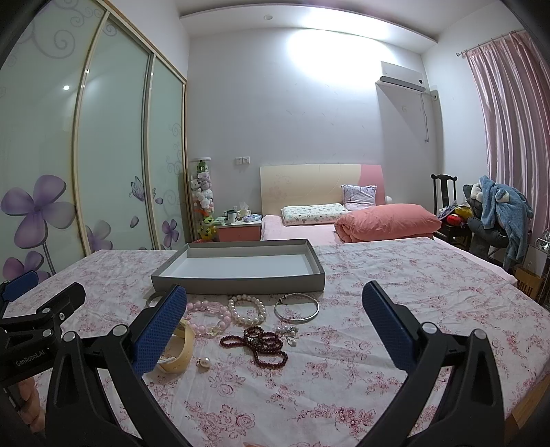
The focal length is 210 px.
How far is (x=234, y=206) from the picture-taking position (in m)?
2.42

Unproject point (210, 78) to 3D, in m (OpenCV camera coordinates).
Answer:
(-0.788, -1.793, 2.089)

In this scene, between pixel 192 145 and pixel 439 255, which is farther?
pixel 192 145

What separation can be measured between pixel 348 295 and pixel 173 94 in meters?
2.48

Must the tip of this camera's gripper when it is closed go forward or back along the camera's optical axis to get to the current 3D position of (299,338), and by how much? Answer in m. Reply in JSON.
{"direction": "forward", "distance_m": 0.112}

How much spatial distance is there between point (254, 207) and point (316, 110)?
4.462ft

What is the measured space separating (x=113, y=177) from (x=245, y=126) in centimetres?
158.7

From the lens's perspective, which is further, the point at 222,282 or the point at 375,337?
the point at 222,282

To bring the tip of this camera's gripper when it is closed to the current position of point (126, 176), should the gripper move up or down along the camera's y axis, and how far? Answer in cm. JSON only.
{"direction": "up", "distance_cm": 37.3}

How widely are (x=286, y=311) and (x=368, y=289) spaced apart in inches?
9.02

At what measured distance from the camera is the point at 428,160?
232.6 centimetres

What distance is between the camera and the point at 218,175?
2.35m

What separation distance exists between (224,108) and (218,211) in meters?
1.24

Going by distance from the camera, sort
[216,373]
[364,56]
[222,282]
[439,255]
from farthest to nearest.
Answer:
[364,56] → [439,255] → [222,282] → [216,373]

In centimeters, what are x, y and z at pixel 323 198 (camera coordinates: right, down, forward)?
(55.3, -28.3, 233.5)

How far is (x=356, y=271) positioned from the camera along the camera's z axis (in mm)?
410

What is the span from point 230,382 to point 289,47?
3.04m

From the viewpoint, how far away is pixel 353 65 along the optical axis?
2059mm

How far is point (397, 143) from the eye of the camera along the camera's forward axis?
2282 mm

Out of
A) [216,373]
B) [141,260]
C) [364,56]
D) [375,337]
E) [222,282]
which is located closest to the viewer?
[216,373]

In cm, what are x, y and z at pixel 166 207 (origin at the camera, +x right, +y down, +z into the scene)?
(-102.7, -15.1, 182.4)

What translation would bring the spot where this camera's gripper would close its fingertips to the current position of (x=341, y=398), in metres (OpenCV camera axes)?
(0.063, 0.131, 0.015)

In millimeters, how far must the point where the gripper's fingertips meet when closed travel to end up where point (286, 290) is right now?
234

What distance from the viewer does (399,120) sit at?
7.283 feet

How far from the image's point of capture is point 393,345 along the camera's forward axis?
0.217ft

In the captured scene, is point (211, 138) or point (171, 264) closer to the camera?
point (171, 264)

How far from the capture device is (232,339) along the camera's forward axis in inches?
9.54
